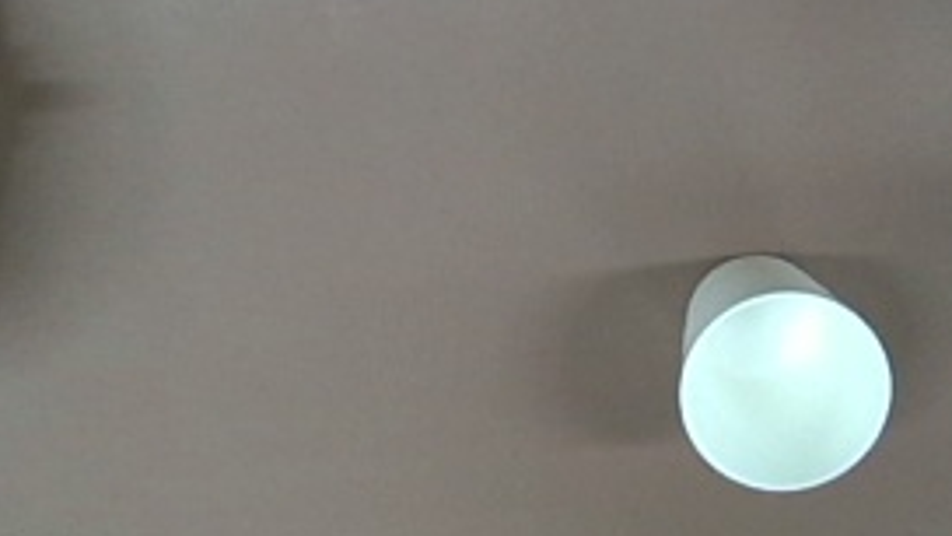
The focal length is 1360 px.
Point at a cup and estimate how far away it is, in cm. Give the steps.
Location: (785, 373)
Opposite edges: (684, 373), (890, 373)
Apparent span = 890 − 684 = 206 px
True span ≈ 7.4 cm
Depth = focal length × true span ÷ apparent span = 1360 × 7.4 ÷ 206 = 48.9 cm
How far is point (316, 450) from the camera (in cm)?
58.8
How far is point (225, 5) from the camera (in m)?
0.55
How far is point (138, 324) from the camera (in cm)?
57.7
